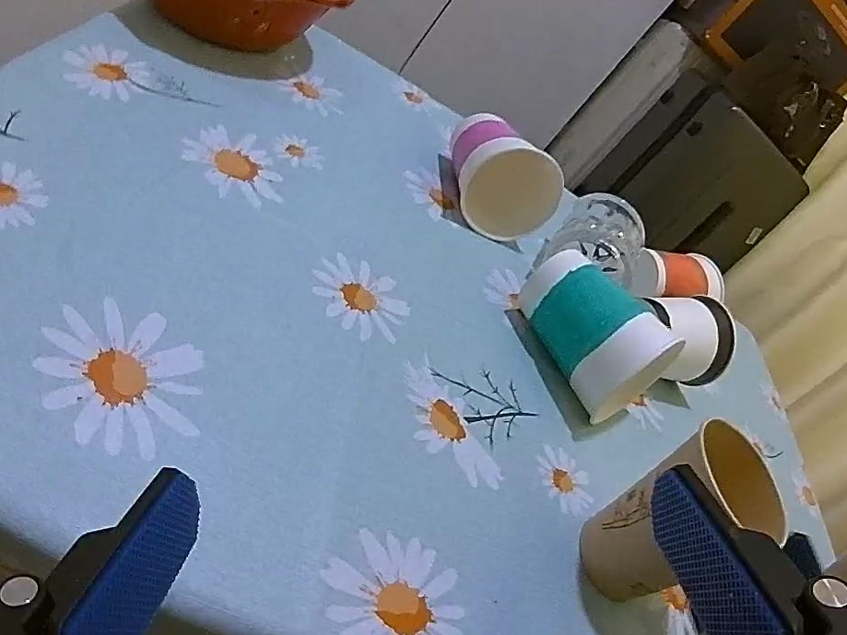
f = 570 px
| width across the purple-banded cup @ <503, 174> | 9.5 cm. |
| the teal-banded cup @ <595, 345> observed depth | 31.1 cm. |
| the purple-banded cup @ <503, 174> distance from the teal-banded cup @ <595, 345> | 13.8 cm. |
